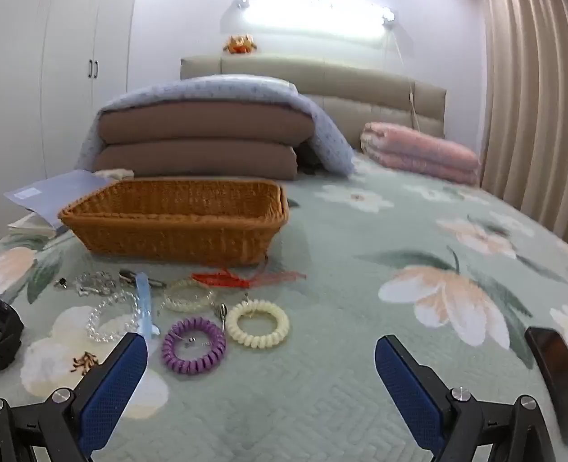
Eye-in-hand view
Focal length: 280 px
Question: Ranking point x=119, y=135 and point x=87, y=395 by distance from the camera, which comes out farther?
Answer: Point x=119, y=135.

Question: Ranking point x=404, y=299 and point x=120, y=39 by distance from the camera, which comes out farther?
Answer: Point x=120, y=39.

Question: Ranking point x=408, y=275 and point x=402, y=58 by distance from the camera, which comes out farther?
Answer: Point x=402, y=58.

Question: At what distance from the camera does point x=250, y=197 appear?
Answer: Roughly 42.9 cm.

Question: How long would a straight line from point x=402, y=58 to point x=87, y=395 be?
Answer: Roughly 234.9 cm.

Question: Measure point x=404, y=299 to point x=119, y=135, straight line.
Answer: Roughly 80.6 cm.

